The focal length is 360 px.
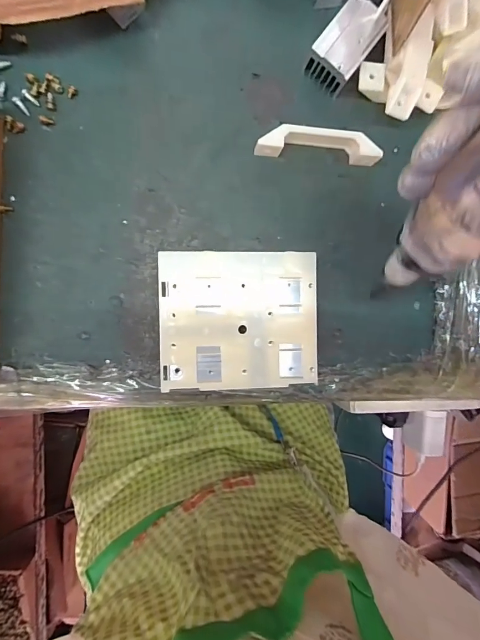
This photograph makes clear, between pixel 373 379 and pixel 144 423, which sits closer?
pixel 373 379

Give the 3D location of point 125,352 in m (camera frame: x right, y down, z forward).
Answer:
(-0.098, 0.028, 0.309)

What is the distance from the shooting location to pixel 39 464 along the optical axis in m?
0.709

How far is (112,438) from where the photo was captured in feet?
1.453

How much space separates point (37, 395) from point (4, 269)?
0.109m

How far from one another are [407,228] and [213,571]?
0.887 ft

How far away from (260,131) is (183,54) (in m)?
0.091

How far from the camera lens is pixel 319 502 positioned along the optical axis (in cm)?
35.4

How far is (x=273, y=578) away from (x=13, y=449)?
631mm

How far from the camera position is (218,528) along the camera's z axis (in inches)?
11.86

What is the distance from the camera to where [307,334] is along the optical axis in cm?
30.0

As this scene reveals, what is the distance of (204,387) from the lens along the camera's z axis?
0.291 m

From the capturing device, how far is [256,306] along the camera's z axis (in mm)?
296

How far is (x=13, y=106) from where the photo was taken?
11.50 inches

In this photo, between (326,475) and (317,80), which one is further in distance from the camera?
(326,475)

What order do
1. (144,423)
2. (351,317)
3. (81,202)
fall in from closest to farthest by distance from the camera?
(81,202) < (351,317) < (144,423)

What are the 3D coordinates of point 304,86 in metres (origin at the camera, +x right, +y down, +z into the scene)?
(0.058, -0.208, 0.322)

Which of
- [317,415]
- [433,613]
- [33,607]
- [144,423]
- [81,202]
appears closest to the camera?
[433,613]

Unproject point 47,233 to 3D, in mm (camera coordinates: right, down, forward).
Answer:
(-162, -73, 304)

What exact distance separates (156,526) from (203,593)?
0.115m

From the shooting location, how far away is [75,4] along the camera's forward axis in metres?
0.261

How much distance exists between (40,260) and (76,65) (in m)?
0.165

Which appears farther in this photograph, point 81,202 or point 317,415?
point 317,415
